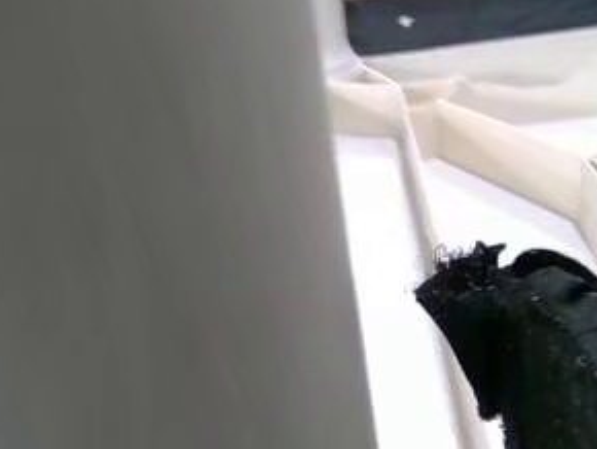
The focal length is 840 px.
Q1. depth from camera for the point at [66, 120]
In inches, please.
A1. Around 1.8 in.

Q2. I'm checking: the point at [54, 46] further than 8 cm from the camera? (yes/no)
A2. no

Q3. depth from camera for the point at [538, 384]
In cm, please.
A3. Somewhere near 8.2 cm.

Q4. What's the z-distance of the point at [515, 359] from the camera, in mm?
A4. That's 86 mm.

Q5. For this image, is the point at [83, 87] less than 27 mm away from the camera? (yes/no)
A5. no

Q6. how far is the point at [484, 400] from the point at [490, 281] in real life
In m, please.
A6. Best guess: 0.013 m.

